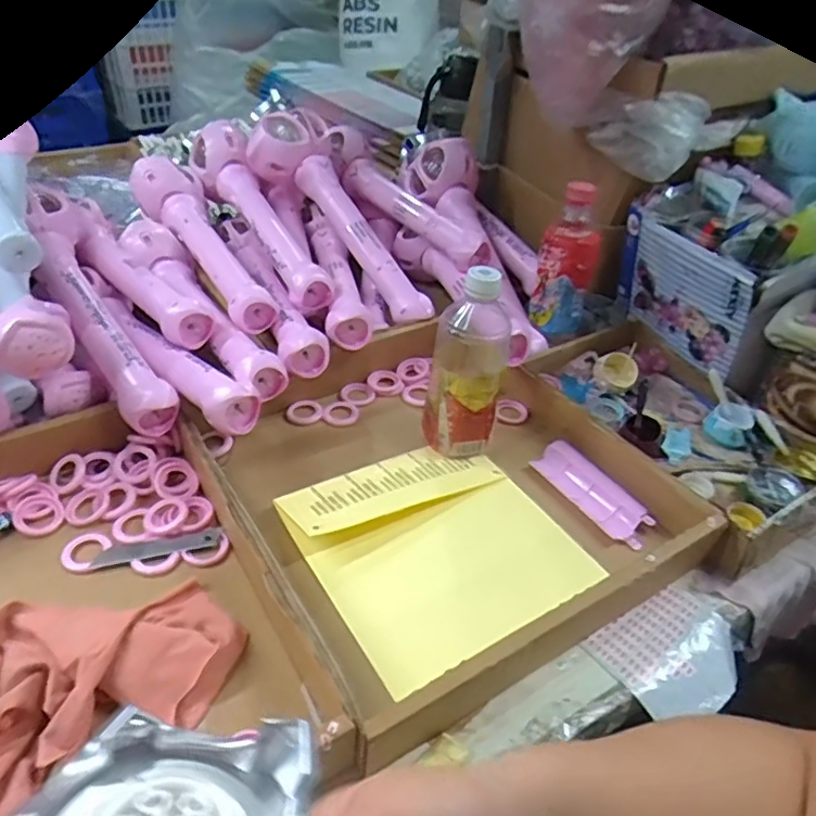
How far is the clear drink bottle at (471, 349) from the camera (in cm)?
59.9
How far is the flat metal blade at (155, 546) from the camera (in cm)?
52.3
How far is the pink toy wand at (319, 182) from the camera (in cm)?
77.8
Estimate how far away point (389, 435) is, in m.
0.554
